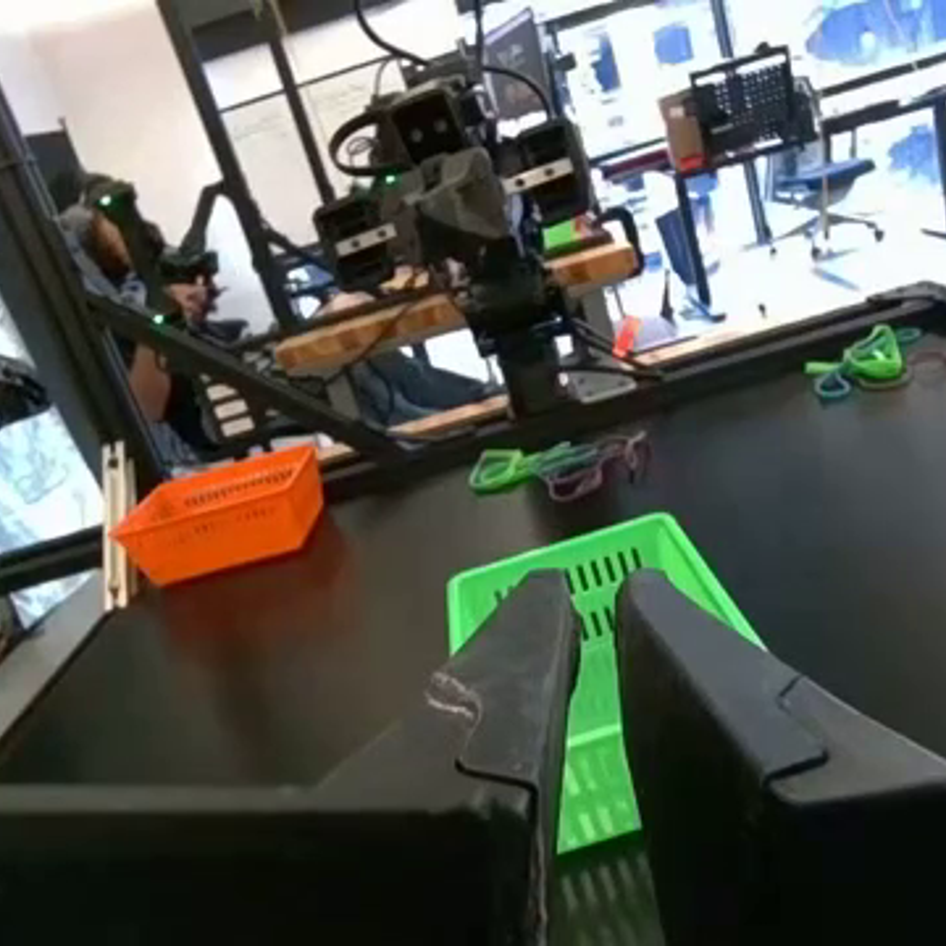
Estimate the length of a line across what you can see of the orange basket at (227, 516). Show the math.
Actual size ≈ 16.1 cm
Edges: (122, 545), (322, 491)
Apparent size = √((322 − 122)² + (545 − 491)²) = 207 px
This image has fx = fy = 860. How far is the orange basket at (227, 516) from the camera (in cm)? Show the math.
Depth = focal length × actual size ÷ apparent size = 860 × 16.1 ÷ 207 = 66.9 cm
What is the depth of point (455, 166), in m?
0.54
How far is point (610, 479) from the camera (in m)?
0.63
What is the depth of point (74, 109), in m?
2.33
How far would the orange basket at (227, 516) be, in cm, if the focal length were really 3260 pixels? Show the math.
Depth = focal length × actual size ÷ apparent size = 3260 × 16.1 ÷ 207 = 253.6 cm
